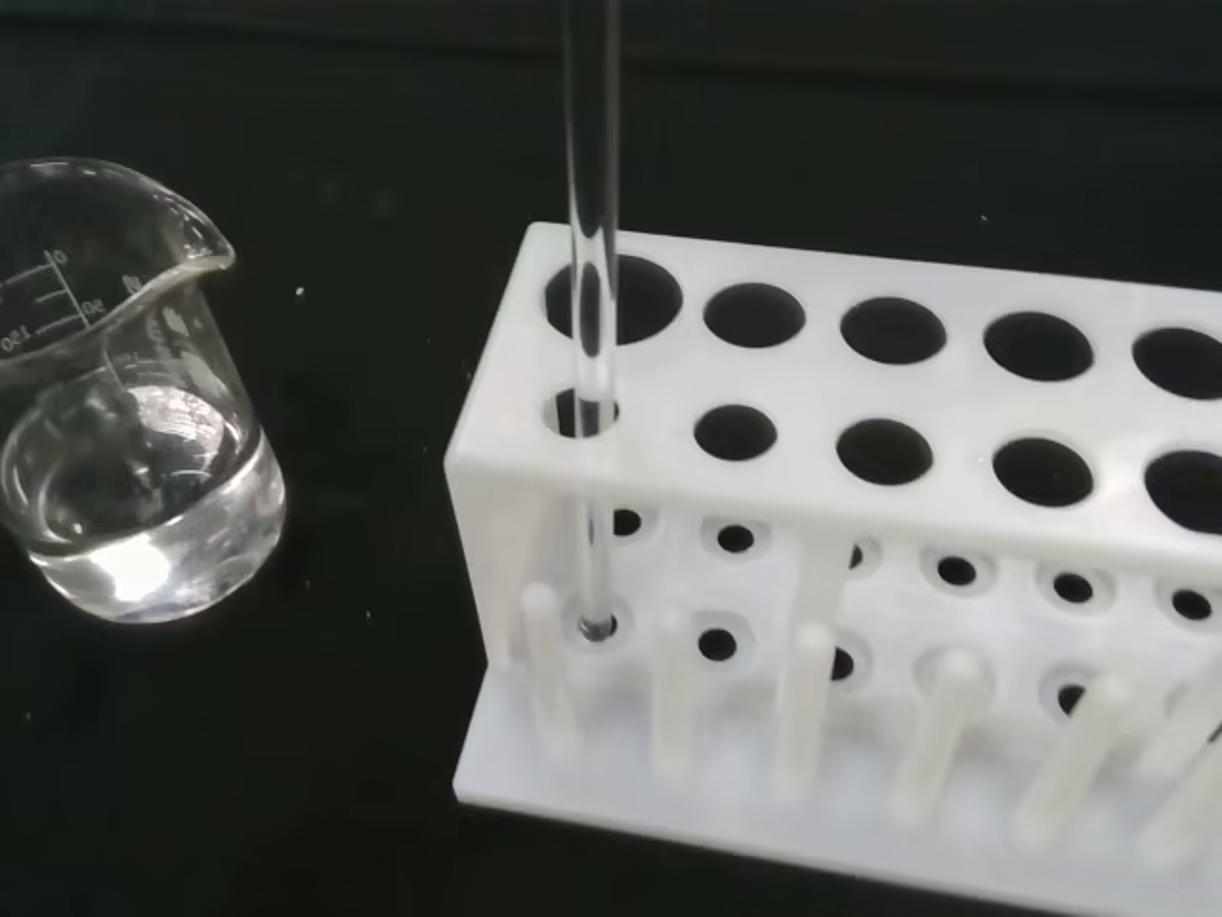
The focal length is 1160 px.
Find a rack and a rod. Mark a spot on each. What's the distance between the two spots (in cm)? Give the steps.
Rack: pixel (841, 501), depth ≈ 21.1 cm
Rod: pixel (589, 287), depth ≈ 20.6 cm
Offset across the image ≈ 5.9 cm
Depth offset = 21.1 − 20.6 = 0.5 cm
Total distance = √(offset across the image² + depth offset²) = √(5.9² + 0.5²) = 5.9 cm
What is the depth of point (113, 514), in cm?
27.8
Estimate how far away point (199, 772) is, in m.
0.278
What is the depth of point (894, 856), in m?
0.255
